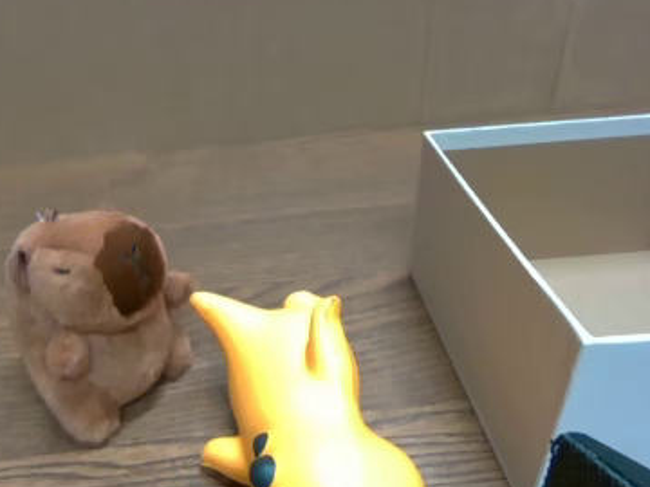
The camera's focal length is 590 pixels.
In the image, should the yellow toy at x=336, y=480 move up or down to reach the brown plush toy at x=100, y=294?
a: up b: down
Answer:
a
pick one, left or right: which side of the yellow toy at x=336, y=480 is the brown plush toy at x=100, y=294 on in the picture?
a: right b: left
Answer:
b
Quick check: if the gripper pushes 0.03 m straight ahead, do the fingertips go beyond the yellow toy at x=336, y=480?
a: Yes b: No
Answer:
b
